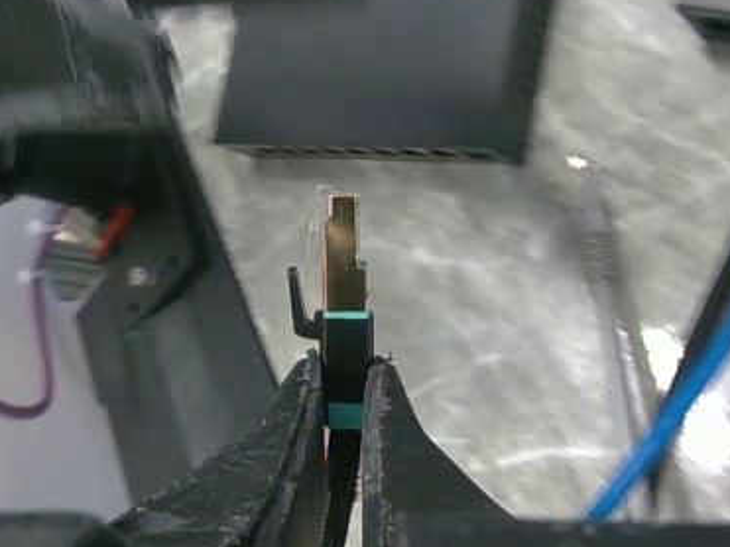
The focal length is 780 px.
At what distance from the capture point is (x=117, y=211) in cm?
43.9

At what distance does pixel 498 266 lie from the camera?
28.2 centimetres

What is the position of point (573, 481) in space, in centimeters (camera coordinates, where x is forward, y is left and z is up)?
(25.1, -6.8, -6.8)

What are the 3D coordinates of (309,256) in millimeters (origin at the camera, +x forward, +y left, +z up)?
(349, 25, 7)

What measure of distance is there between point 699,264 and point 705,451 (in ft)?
0.184

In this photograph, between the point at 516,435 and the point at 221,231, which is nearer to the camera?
the point at 516,435

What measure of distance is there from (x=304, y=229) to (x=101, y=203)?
0.143m

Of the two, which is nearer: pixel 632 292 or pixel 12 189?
pixel 632 292

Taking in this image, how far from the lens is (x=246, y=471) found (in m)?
0.090

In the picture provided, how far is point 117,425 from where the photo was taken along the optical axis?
1.386ft

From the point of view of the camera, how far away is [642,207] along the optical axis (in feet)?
0.820

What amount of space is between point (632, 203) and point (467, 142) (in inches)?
2.34

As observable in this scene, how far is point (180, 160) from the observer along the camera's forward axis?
42.4 centimetres

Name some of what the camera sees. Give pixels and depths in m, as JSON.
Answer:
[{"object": "teal-banded plug", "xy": [345, 288], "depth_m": 0.138}]

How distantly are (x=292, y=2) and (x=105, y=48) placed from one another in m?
0.057

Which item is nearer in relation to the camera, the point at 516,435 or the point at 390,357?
the point at 516,435

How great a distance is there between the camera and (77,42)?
0.122 metres

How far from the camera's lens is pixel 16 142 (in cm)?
38.4
